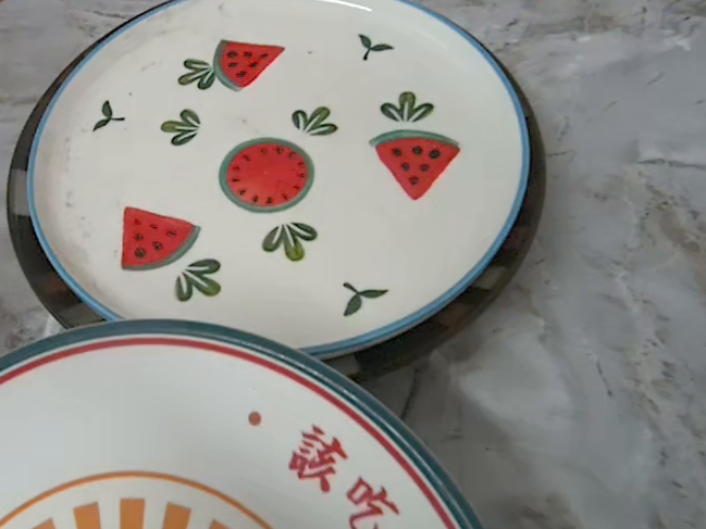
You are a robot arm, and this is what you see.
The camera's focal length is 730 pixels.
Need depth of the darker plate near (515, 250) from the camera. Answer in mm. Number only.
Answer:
283
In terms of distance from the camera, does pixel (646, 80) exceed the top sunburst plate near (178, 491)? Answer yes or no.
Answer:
Yes.
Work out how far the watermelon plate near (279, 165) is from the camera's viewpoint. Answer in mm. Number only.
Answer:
315
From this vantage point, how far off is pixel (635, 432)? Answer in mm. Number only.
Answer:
278
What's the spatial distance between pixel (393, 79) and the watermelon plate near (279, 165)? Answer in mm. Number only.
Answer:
71
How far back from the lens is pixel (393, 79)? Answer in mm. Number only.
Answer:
347
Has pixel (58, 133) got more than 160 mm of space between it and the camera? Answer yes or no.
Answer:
Yes.
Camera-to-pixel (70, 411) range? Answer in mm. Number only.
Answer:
189
